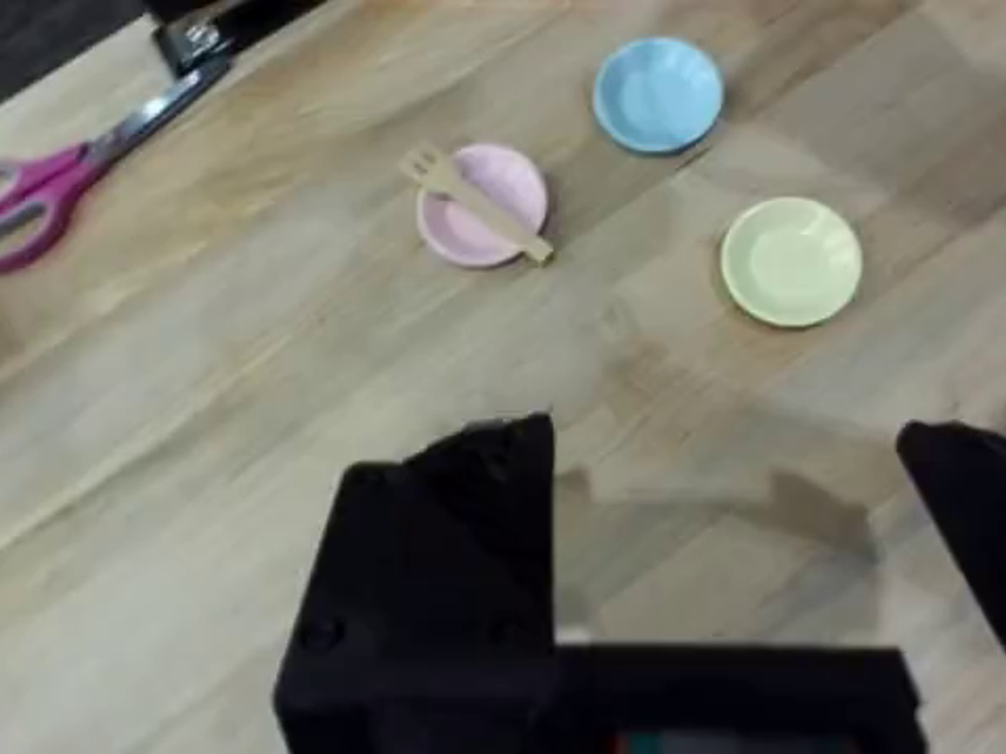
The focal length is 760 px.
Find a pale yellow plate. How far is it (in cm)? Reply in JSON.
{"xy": [793, 260], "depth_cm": 44.8}
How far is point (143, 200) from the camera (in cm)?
49.3
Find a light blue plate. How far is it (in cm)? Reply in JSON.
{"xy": [657, 84], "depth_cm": 48.3}
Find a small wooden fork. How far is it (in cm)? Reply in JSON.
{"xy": [428, 166], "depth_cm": 47.3}
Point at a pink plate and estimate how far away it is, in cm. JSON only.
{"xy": [499, 168], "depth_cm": 47.2}
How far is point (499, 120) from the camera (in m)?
0.489
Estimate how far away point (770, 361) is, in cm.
43.9
